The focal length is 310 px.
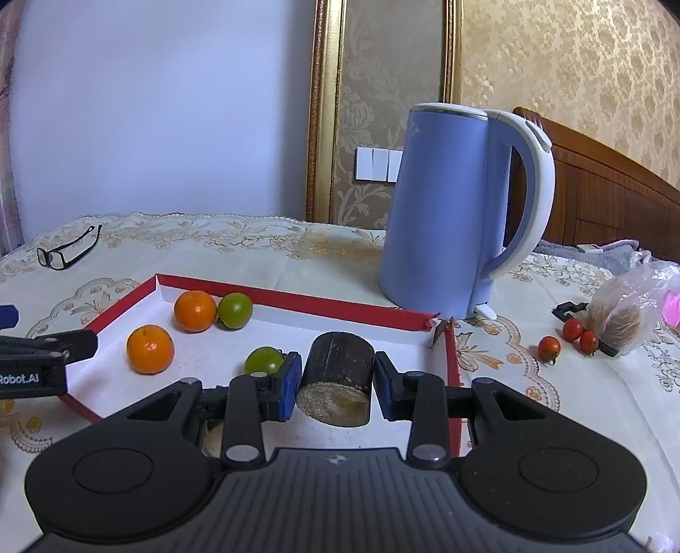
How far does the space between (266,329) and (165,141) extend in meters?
0.840

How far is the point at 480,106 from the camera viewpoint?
79.4 centimetres

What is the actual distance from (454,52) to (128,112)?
1.006m

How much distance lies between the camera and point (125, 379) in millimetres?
224

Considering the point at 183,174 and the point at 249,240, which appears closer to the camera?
the point at 249,240

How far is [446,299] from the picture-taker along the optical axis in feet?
1.103

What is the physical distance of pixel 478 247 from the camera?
1.009ft

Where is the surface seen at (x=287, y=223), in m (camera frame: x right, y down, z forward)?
(-0.096, -0.119, 0.616)

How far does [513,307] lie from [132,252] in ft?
1.932

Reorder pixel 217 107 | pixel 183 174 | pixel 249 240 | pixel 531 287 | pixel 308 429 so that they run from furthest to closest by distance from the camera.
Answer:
pixel 183 174 > pixel 217 107 > pixel 249 240 > pixel 531 287 > pixel 308 429

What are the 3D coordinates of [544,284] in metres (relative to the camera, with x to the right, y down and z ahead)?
(0.341, 0.002, 0.441)

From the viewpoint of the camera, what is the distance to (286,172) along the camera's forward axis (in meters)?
0.893

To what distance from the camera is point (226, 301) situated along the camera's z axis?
0.963ft

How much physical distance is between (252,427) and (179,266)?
0.416 metres

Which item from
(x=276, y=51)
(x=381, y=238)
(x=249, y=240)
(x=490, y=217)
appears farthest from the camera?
(x=276, y=51)

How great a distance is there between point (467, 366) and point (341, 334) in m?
0.188

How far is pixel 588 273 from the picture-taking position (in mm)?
502

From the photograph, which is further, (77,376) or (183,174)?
(183,174)

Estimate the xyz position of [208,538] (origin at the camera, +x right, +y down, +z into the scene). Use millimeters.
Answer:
(-19, 38, 33)

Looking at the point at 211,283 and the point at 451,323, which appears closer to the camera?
the point at 451,323

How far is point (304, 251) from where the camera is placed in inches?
19.28

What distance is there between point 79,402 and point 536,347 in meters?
0.426

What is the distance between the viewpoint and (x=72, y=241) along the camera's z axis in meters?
0.496
